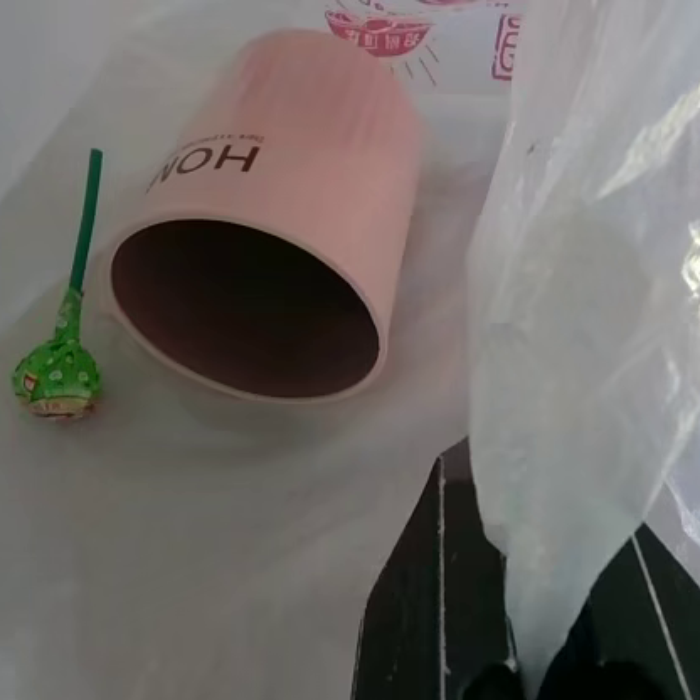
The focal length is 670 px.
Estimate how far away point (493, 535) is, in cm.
6.5
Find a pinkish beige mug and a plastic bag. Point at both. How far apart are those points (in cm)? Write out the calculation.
Pinkish beige mug: at (302, 211), depth ≈ 16.3 cm
Plastic bag: at (96, 648), depth ≈ 17.3 cm
Offset across the image ≈ 12.5 cm
Depth offset = 17.3 − 16.3 = 1.0 cm
Distance = √(offset across the image² + depth offset²) = √(12.5² + 1.0²) = 12.5 cm
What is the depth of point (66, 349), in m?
0.202
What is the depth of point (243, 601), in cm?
18.2
